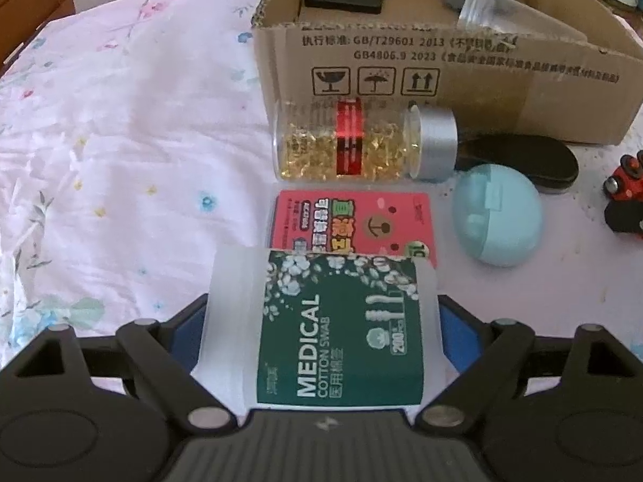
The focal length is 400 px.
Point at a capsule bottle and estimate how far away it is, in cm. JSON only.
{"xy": [363, 141], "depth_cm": 18.5}
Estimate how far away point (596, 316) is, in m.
0.17
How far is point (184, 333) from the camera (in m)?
0.11
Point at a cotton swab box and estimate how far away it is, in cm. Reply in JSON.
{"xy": [325, 328], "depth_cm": 12.4}
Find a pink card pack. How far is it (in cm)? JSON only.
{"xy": [352, 224], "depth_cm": 19.0}
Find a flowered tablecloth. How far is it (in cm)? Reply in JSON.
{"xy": [90, 168], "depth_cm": 22.5}
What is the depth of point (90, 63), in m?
0.31
